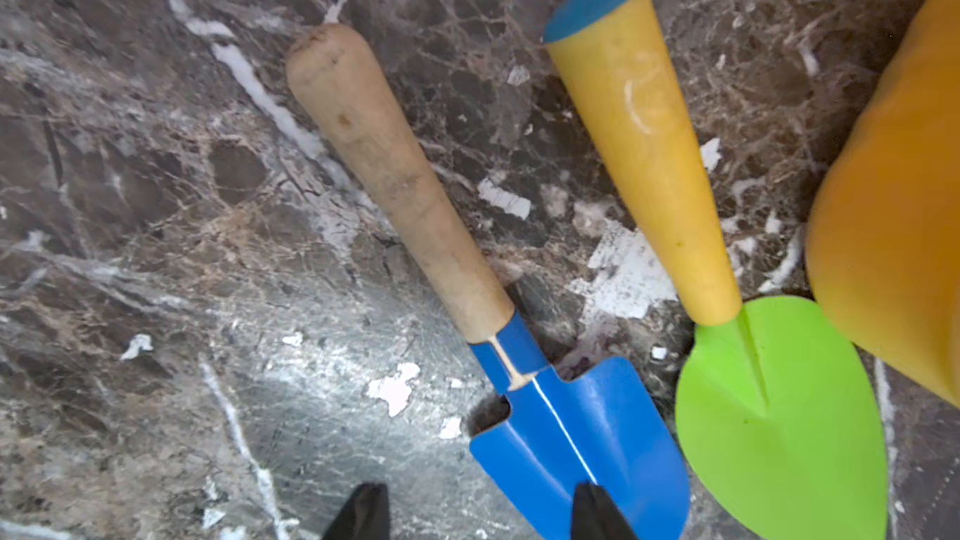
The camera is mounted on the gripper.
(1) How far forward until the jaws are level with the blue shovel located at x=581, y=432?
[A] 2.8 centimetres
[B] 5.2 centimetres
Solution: B
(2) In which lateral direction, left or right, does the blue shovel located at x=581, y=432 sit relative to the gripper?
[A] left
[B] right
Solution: B
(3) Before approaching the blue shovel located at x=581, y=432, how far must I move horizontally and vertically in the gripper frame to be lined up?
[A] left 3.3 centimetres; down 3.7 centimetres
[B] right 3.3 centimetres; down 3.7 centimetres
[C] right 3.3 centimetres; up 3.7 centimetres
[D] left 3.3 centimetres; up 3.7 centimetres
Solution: B
